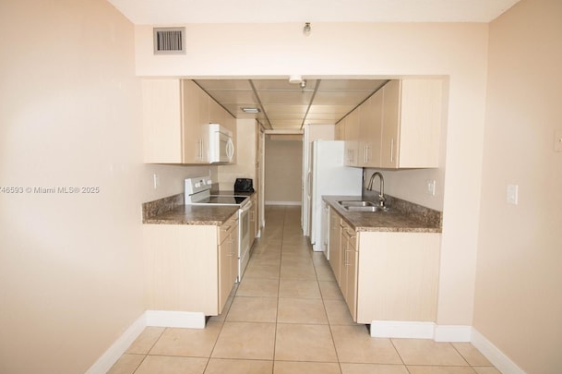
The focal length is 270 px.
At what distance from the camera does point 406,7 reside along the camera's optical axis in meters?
1.83

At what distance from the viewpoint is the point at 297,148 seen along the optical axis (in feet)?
31.2

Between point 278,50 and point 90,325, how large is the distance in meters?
2.25

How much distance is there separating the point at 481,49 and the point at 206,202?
3.00 metres

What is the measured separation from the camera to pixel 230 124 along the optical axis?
4.31m

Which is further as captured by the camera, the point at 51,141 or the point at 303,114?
the point at 303,114

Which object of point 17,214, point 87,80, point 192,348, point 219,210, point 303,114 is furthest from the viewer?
point 303,114

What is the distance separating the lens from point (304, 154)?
545cm

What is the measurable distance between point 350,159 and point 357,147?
16.9 inches

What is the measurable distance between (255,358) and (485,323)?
1.72 m

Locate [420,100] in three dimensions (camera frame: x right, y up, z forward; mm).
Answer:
(1116, 695, 2214)

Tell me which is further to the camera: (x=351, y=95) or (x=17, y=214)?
(x=351, y=95)

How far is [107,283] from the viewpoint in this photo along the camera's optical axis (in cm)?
180

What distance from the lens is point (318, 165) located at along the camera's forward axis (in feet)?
14.3

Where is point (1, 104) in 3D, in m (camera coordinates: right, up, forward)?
(-1.21, 0.36, 1.16)

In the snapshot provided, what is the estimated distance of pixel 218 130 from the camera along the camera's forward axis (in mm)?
3079

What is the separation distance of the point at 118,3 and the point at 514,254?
3.07 meters

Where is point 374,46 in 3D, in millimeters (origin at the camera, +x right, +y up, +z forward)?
(689, 1039, 2044)

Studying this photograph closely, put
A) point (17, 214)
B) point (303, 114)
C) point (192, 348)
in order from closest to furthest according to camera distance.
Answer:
1. point (17, 214)
2. point (192, 348)
3. point (303, 114)

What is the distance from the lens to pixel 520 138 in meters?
1.75

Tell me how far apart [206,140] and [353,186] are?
2.49m

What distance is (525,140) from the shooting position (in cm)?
171
